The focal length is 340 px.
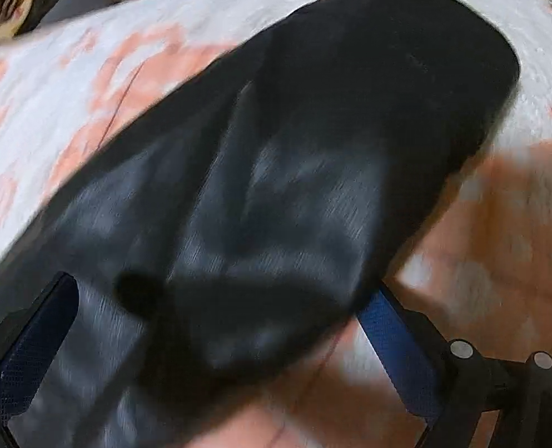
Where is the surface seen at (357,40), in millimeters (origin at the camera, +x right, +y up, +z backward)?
(32, 64, -108)

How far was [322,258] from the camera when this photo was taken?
10.2 cm

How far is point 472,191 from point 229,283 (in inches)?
3.71

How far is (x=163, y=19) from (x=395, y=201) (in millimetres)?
226

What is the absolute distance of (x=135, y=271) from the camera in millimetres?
110

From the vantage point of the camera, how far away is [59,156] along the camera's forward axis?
20.4 centimetres

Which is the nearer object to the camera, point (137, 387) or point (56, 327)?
point (56, 327)

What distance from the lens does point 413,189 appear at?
9.9 centimetres

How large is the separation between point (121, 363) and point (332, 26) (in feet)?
0.481

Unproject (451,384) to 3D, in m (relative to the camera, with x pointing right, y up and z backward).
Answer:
(0.042, -0.038, -0.066)

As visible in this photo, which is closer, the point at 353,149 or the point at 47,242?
the point at 353,149

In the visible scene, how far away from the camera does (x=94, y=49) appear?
24.2 centimetres

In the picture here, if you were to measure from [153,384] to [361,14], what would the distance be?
0.159 meters

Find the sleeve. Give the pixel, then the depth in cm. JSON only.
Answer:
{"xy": [275, 161], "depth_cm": 10.6}

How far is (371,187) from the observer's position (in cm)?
9.7

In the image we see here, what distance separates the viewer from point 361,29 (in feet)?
0.360

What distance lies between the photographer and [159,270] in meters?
0.110
